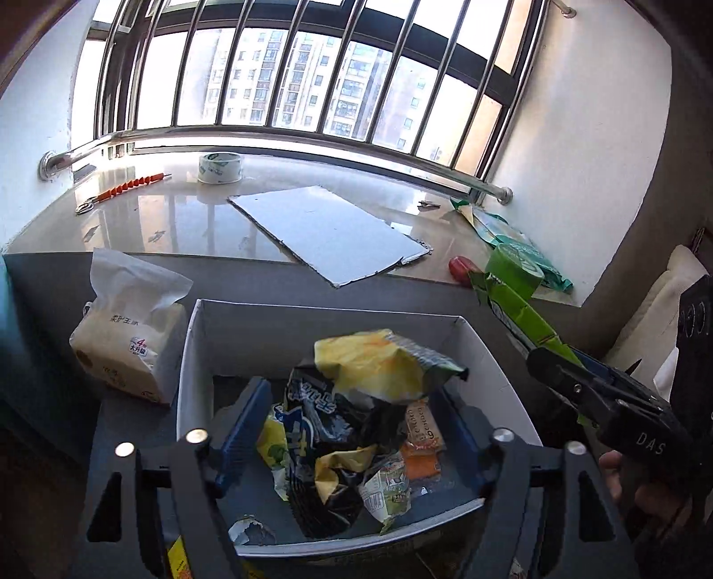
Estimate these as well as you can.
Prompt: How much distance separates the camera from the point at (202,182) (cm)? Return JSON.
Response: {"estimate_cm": 43.4}

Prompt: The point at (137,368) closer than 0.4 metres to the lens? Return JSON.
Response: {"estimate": true}

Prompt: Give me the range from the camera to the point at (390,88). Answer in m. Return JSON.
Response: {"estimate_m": 0.510}

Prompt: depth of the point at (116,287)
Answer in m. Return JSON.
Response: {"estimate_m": 0.211}

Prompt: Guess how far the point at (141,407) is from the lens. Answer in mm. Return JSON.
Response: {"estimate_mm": 228}

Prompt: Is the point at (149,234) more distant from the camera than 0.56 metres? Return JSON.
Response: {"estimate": false}

